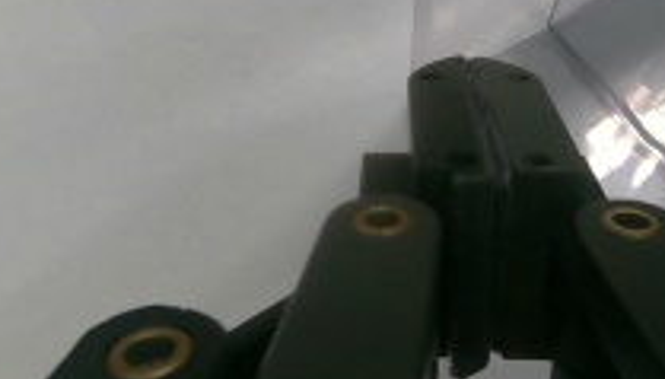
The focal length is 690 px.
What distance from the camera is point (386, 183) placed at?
0.10 m

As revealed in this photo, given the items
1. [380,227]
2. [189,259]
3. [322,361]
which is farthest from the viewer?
[189,259]

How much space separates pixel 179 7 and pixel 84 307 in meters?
0.07

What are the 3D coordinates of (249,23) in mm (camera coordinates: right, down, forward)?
(-18, -38, 163)

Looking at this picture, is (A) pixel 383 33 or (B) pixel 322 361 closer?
(B) pixel 322 361

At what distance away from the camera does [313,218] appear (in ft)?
0.46

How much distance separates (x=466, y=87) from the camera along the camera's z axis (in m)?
0.11

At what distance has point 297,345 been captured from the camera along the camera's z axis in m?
0.06

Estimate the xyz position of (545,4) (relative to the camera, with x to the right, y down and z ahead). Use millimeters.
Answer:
(54, -46, 168)

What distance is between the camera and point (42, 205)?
5.64 inches

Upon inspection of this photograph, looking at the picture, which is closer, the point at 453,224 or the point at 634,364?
the point at 634,364

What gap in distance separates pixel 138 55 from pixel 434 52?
0.218 ft

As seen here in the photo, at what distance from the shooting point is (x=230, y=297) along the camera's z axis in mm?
133

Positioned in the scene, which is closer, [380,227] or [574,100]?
[380,227]

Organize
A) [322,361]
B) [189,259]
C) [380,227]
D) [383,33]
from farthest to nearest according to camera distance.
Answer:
[383,33], [189,259], [380,227], [322,361]

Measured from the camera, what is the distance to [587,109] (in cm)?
15.4

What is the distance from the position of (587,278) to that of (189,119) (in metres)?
0.10

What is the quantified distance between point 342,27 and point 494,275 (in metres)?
0.09

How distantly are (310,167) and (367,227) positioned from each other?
0.06m

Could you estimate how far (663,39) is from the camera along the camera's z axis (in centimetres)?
16.3

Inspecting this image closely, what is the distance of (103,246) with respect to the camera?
0.14 meters

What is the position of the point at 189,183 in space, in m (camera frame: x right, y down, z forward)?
(-0.028, -0.001, 0.144)

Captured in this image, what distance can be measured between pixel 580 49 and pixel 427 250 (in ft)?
0.35
